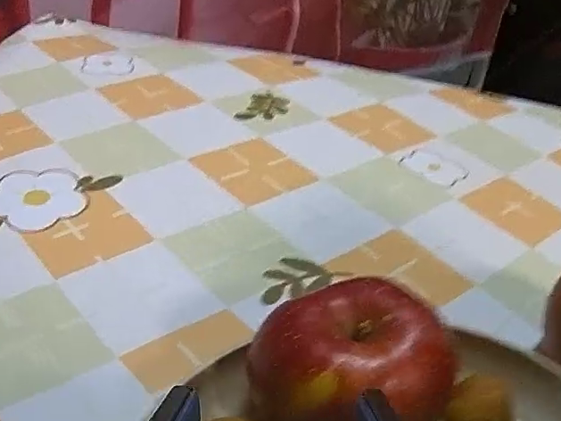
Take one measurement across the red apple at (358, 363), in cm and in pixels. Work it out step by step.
Actual size: about 6.8 cm
Opposite edges: (252, 401), (447, 332)
Apparent size = sqrt((447 - 252)^2 + (401 - 332)^2) = 207 px
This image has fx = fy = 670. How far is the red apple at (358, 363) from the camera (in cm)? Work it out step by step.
Distance from the camera = focal length * actual size / apparent size = 670 * 6.8 / 207 = 22.0 cm
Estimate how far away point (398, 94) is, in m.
0.495
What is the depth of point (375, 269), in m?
0.329
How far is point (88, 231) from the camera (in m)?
0.326
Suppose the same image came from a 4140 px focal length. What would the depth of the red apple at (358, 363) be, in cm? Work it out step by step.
Distance from the camera = focal length * actual size / apparent size = 4140 * 6.8 / 207 = 136.0 cm
